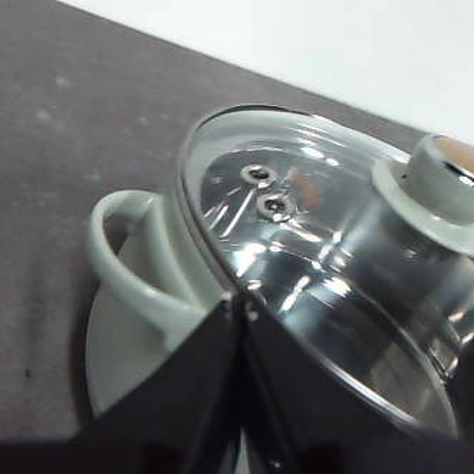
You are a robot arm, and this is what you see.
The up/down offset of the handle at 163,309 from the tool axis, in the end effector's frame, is 2.1 in down.
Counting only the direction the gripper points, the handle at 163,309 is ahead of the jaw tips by 3.6 in.
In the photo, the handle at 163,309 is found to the left of the gripper.
